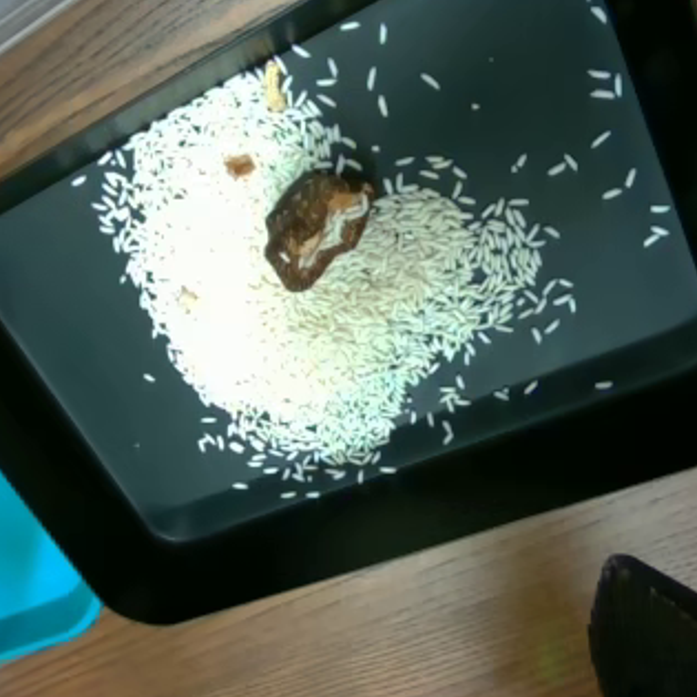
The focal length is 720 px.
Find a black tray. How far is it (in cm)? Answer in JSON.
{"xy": [12, 313], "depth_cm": 29.2}
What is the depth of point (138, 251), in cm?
27.1
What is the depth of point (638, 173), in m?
0.23
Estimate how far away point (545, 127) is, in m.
0.23
